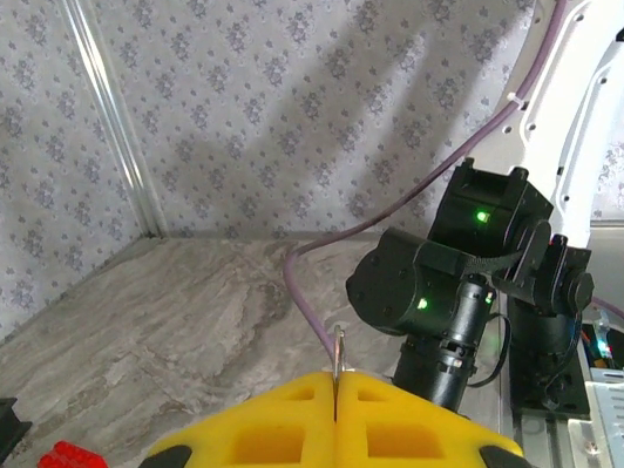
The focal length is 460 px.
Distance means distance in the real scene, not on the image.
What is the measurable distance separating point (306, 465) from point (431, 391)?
0.282 meters

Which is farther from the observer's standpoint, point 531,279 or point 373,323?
point 531,279

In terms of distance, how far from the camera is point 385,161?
812 millimetres

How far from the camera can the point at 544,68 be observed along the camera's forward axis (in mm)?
346

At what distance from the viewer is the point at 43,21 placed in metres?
0.813

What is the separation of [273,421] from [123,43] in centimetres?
95.6

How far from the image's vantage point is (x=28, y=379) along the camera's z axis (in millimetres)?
629

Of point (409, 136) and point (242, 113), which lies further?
point (242, 113)

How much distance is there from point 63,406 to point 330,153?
561mm

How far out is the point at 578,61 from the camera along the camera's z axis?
34.3 cm

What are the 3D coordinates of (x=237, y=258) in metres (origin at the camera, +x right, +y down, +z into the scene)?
(-0.133, 0.044, 0.831)

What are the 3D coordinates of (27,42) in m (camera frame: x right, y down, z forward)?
(-0.484, -0.326, 0.786)

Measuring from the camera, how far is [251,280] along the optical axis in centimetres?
75.5

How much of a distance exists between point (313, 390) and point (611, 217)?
799mm

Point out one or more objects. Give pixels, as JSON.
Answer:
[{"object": "thin silvery keyring", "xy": [336, 358]}]

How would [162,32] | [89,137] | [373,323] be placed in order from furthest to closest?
1. [89,137]
2. [162,32]
3. [373,323]

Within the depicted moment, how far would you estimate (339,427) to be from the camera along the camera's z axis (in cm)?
6.9

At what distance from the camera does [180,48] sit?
0.840m
